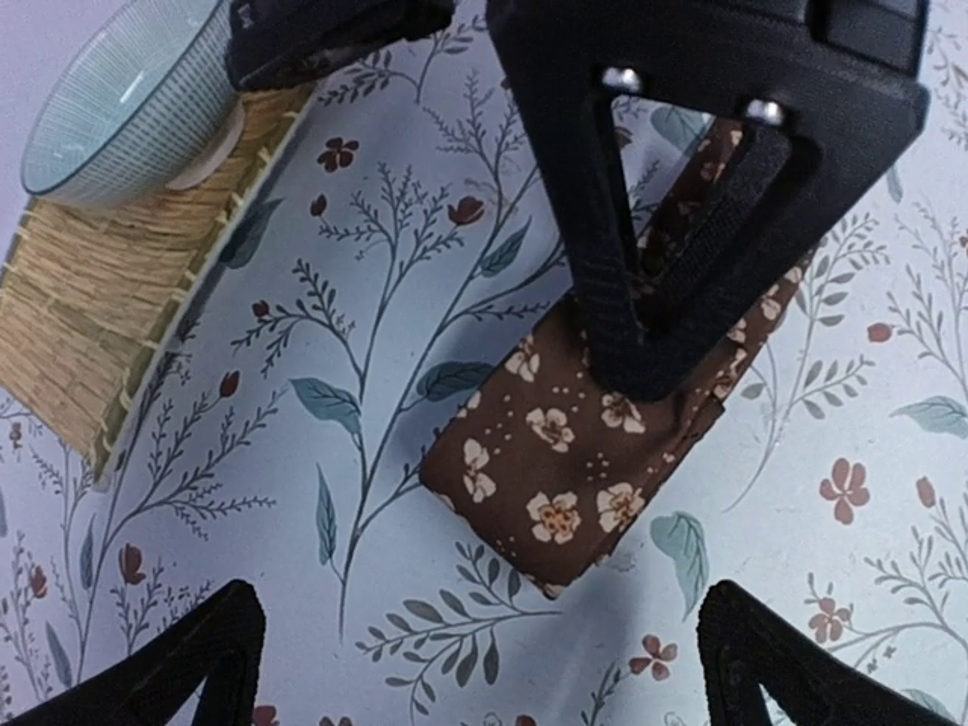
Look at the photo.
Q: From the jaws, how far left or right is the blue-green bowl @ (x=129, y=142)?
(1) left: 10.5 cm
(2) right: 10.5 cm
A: (1) left: 10.5 cm
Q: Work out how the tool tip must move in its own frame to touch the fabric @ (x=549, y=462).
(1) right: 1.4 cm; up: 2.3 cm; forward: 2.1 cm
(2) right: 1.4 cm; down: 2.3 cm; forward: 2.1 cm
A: (1) right: 1.4 cm; up: 2.3 cm; forward: 2.1 cm
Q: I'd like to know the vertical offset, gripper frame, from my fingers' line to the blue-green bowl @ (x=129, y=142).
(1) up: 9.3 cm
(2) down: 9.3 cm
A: (1) up: 9.3 cm
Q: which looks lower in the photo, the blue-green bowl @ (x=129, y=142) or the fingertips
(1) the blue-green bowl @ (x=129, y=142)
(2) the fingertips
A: (2) the fingertips
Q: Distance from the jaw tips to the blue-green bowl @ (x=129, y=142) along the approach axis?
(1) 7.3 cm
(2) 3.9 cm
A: (1) 7.3 cm
